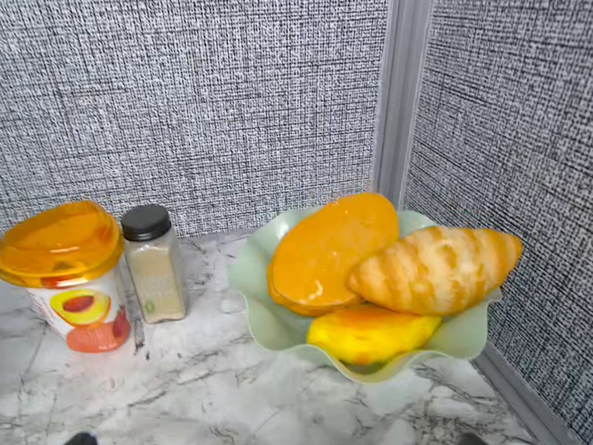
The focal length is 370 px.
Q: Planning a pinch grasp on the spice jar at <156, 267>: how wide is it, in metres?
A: roughly 0.045 m
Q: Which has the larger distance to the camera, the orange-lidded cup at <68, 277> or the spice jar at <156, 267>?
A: the spice jar
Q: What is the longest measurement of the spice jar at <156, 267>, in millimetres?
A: roughly 111 mm
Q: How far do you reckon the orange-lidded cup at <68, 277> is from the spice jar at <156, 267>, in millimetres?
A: roughly 76 mm
